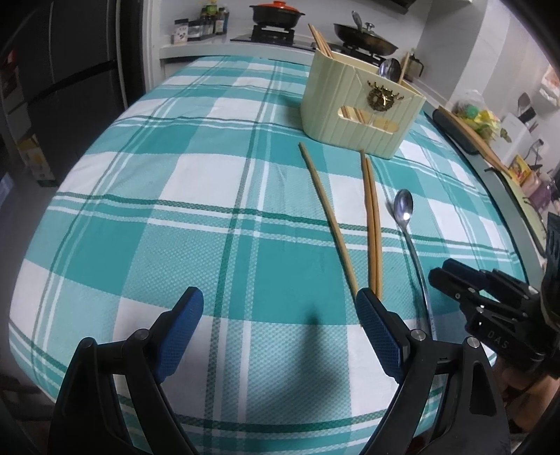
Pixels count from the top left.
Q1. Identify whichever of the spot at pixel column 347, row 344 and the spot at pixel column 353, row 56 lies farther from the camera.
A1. the spot at pixel column 353, row 56

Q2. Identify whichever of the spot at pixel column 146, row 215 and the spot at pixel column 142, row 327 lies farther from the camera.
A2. the spot at pixel column 146, row 215

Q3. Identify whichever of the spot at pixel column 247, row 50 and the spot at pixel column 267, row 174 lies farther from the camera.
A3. the spot at pixel column 247, row 50

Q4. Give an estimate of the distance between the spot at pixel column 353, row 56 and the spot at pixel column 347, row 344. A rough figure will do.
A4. 1095mm

